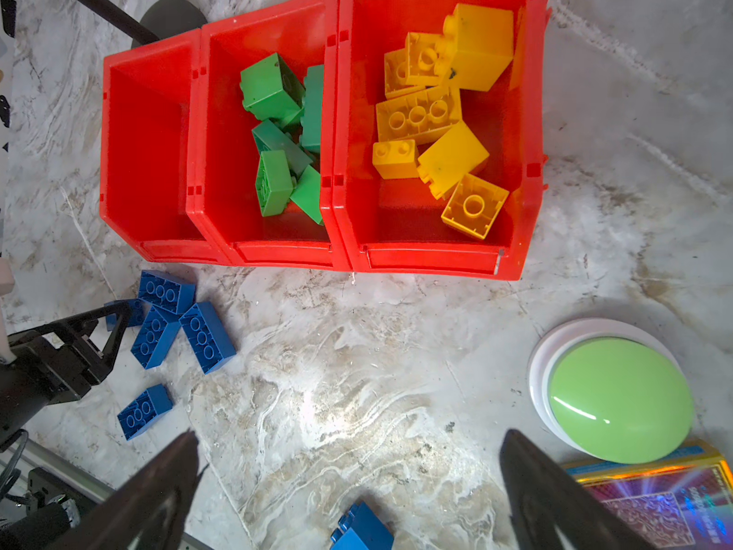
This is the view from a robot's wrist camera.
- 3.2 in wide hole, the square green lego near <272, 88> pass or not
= Yes
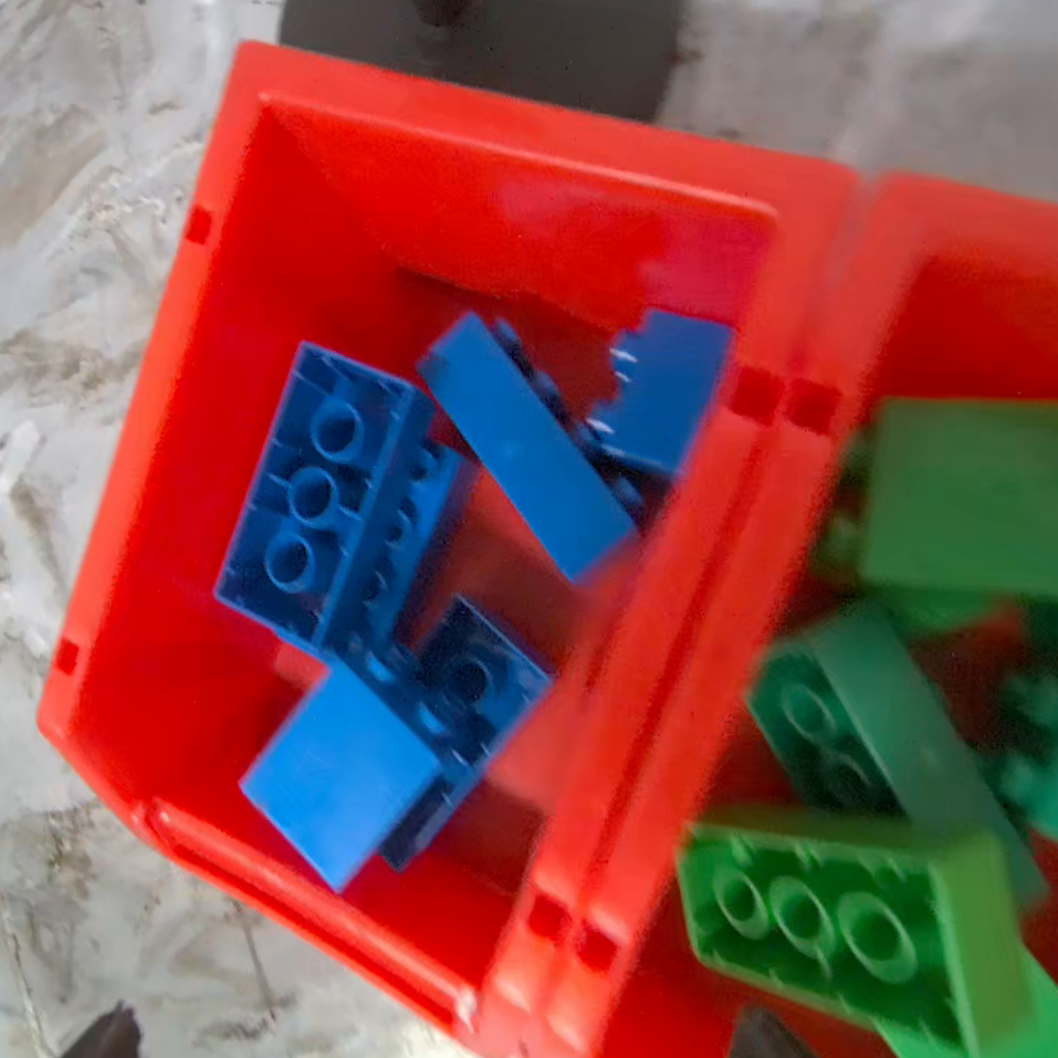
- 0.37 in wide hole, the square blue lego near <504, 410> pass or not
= No
